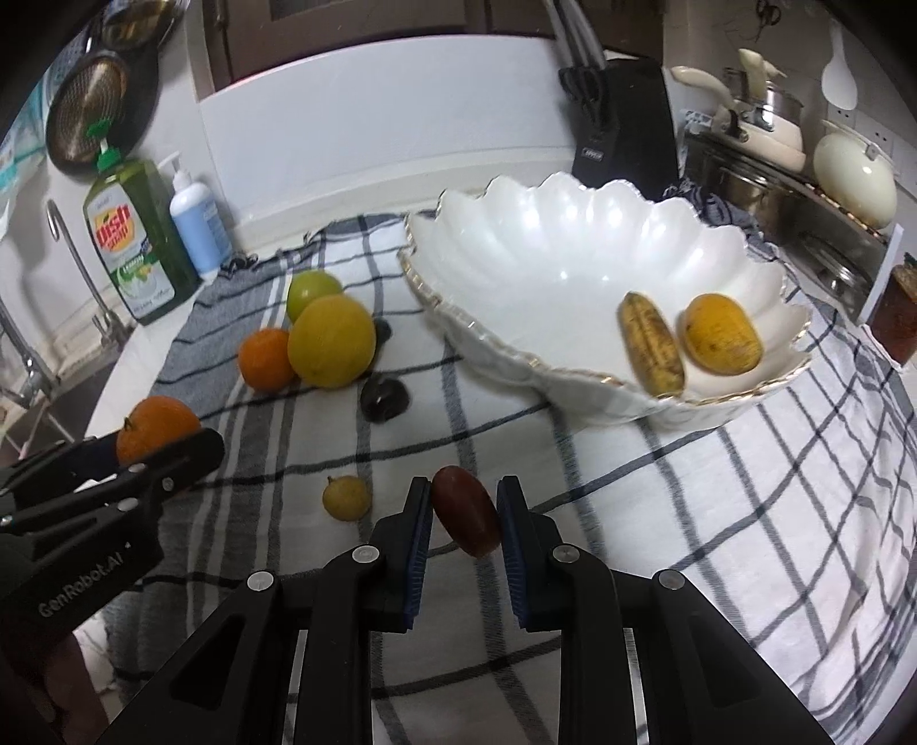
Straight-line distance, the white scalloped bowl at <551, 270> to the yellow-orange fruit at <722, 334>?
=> 157 millimetres.
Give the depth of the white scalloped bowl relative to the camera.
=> 283 millimetres.
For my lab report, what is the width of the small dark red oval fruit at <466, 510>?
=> 19 millimetres.
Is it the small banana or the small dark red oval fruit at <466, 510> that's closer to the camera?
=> The small dark red oval fruit.
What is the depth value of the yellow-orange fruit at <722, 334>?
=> 168 millimetres.
